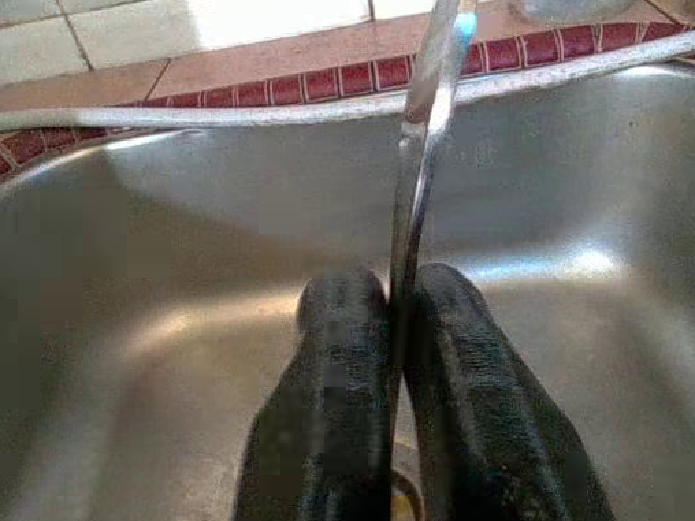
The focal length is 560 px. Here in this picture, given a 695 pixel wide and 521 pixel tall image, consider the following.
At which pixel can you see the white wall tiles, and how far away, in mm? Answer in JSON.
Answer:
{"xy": [184, 10], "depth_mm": 331}

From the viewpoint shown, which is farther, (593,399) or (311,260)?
(311,260)

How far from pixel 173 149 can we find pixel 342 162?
9.1cm

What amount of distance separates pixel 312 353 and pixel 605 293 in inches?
11.74

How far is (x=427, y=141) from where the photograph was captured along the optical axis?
73 millimetres

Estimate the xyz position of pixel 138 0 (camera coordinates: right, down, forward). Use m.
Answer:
(-0.126, -0.157, 0.329)

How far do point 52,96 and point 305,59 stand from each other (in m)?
0.156

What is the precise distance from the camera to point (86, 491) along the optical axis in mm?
296

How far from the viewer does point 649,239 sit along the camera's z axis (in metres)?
0.303

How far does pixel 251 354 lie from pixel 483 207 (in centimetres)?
17.2

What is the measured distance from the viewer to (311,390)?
6.4 cm

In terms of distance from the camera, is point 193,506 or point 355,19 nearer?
point 193,506

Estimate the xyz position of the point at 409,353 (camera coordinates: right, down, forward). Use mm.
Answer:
(10, 14, 86)

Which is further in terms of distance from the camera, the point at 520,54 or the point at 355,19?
the point at 355,19

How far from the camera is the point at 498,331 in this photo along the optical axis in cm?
7.8

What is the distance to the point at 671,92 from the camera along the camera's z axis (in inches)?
9.90

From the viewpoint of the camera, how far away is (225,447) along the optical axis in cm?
31.7

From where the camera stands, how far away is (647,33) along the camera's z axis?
25.7 cm
